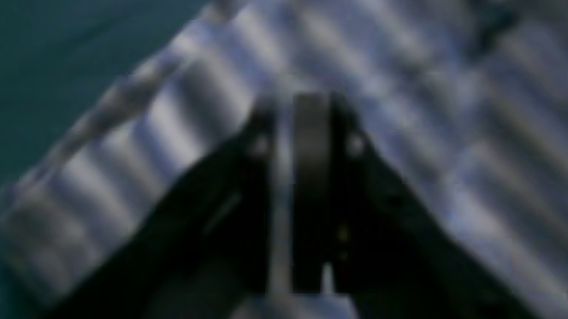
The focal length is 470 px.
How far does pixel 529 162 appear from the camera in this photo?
0.574 ft

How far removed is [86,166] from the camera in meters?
0.196

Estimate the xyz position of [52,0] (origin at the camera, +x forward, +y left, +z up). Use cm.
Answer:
(19.7, 9.6, 6.6)

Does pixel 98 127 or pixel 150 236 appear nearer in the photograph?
pixel 150 236

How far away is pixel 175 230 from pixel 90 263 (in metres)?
0.143

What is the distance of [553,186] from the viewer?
174 millimetres

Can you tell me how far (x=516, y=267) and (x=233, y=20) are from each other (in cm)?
14.6

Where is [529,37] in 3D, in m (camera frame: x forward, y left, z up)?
(0.175, -0.094, 0.047)

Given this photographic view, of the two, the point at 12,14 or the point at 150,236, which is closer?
the point at 150,236

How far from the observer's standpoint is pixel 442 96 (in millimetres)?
178

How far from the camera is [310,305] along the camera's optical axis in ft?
0.613

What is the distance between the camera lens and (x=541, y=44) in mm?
174

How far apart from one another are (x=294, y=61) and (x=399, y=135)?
1.98 inches

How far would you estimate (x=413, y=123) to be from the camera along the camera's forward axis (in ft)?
0.590

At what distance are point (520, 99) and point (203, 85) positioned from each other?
0.406 feet

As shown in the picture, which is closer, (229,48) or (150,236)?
(150,236)

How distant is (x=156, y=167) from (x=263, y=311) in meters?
0.073

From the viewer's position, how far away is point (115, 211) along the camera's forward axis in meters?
0.195

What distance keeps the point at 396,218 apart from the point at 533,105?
128mm

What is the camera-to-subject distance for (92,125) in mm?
195

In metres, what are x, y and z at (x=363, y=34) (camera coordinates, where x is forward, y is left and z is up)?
(0.180, -0.031, 0.048)
